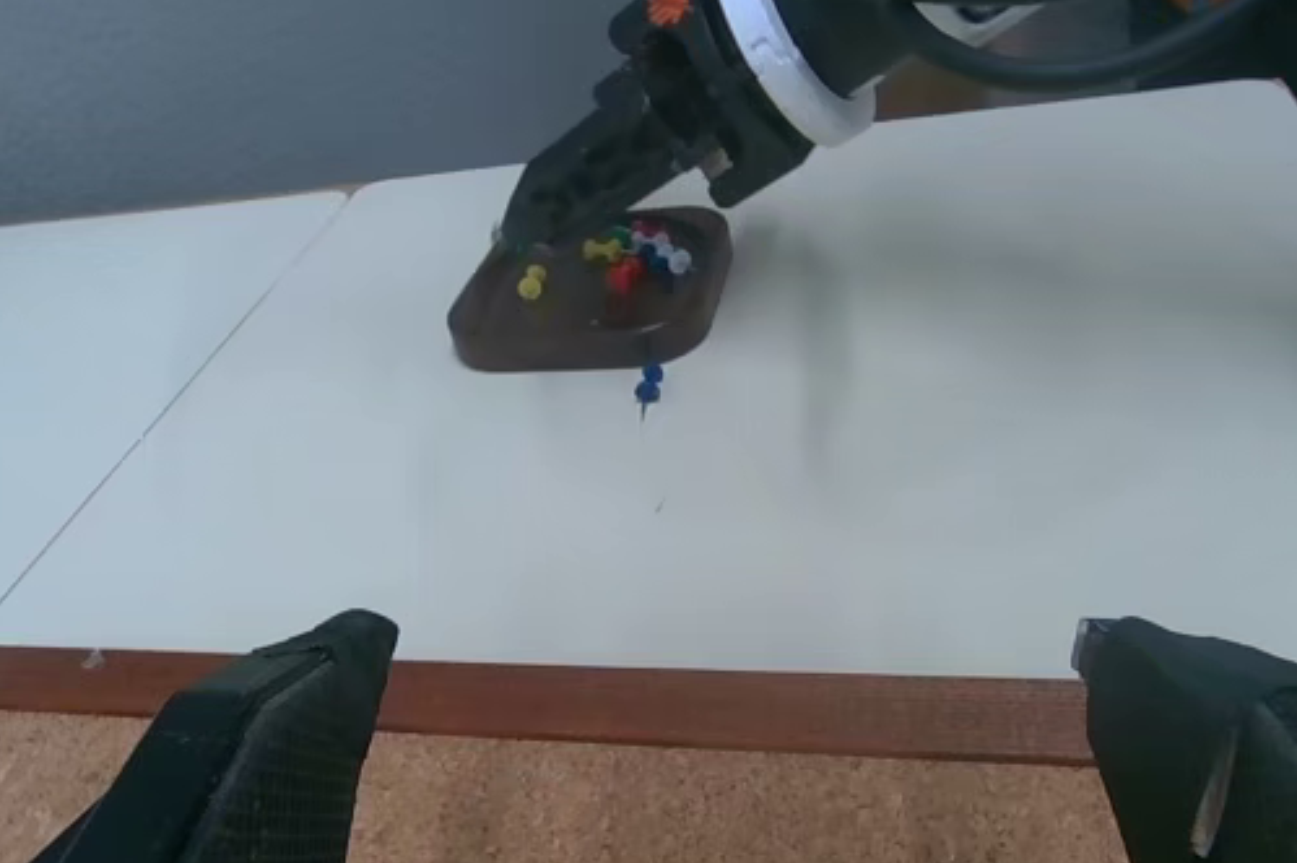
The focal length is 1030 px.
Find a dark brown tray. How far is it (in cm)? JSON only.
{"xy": [505, 331], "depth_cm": 36.3}
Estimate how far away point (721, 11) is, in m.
0.253
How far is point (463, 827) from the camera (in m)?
0.212
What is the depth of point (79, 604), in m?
0.310
